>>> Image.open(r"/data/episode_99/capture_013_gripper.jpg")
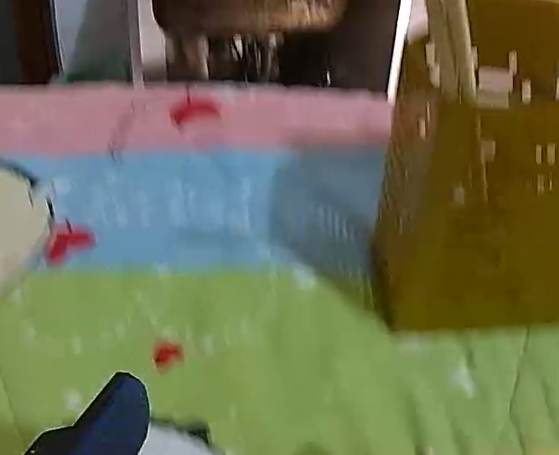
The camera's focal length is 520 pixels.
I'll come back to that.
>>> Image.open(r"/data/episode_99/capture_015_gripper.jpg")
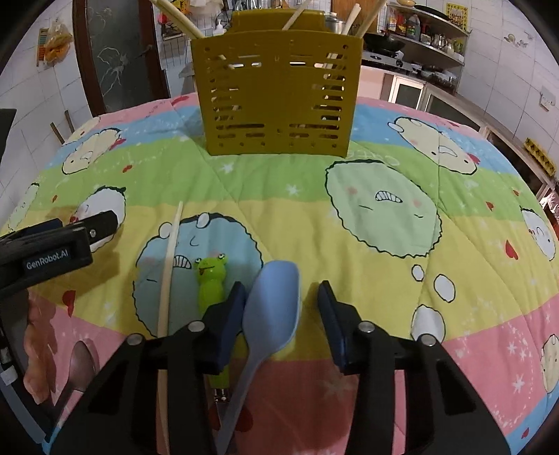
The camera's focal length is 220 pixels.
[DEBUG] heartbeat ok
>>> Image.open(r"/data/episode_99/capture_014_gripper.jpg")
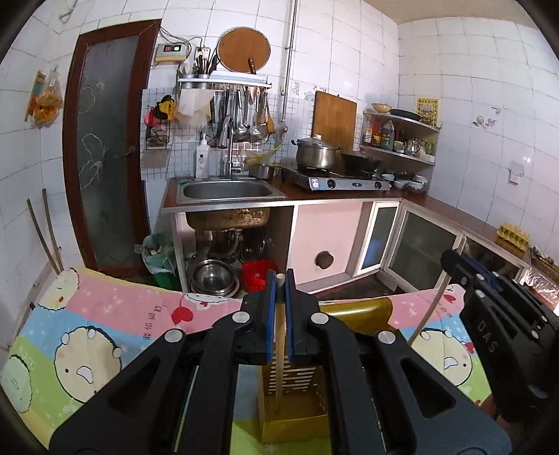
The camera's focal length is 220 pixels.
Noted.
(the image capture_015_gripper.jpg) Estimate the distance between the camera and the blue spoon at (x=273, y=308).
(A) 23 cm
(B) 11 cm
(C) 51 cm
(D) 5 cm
B
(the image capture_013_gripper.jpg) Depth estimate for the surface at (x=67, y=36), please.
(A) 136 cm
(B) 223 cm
A
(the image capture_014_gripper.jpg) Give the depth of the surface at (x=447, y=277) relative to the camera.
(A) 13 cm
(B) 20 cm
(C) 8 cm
A
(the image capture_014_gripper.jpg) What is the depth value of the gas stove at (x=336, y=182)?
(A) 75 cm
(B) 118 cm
B
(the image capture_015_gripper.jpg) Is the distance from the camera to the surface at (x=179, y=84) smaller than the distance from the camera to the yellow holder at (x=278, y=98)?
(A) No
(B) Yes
A
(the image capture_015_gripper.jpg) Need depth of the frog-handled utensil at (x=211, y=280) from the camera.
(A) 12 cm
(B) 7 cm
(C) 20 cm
A
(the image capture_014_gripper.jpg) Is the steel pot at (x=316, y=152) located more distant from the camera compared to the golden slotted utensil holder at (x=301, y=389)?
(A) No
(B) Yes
B
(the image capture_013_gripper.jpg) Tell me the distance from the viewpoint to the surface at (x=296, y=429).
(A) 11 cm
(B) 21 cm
B
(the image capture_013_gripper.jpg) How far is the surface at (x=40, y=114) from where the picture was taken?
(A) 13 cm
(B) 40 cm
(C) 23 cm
B
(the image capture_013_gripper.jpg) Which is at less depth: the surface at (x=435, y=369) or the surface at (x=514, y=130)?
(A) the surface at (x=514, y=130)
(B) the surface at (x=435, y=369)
A
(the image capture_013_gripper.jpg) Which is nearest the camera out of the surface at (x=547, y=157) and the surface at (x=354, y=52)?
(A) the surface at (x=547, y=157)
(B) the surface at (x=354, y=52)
A
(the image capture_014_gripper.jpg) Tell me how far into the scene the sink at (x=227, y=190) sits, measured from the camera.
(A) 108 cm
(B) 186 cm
A
